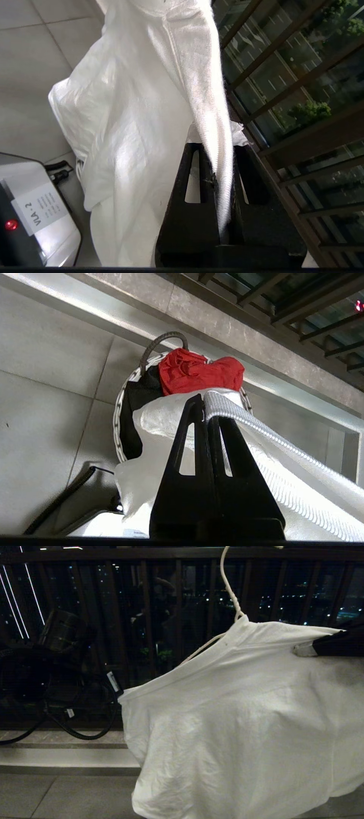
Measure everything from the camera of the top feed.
At what distance from the camera does the white label @ <37, 210> appear?
A: 50.7 inches B: 10.7 inches C: 4.9 inches D: 23.3 inches
D
At what distance from the camera does the spot at <278, 132> appear?
A: 32.3 inches B: 58.6 inches
A
At what distance from the camera does the spot at <342, 119> appear?
A: 12.2 inches B: 24.8 inches
B
